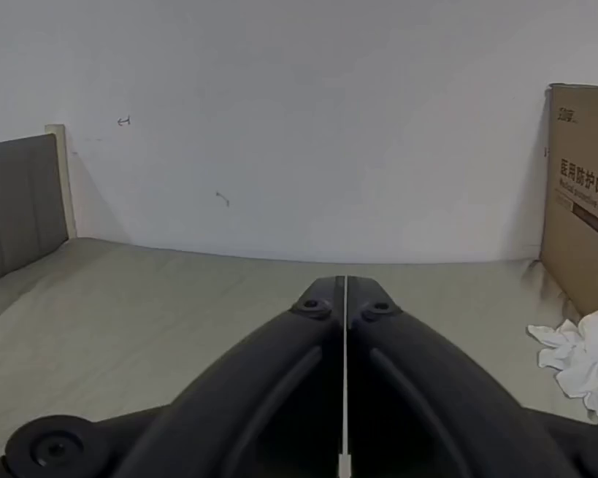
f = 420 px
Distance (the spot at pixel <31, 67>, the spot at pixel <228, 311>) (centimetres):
112.7
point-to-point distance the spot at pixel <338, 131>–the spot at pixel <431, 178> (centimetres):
28.7
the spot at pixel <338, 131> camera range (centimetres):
108.6
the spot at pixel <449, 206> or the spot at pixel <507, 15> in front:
spot at pixel <507, 15>
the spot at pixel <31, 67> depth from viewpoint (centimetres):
122.9
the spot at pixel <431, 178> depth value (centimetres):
108.3
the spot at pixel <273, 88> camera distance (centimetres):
108.0
